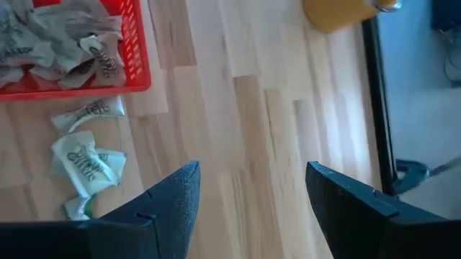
- Horizontal direction for moving the red bin at [137, 43] to the yellow-brown mug at [343, 13]? (left/right)
- right
- relative to the camera, is the red bin at [137, 43] farther or closer than the yellow-brown mug at [343, 13]?
- closer
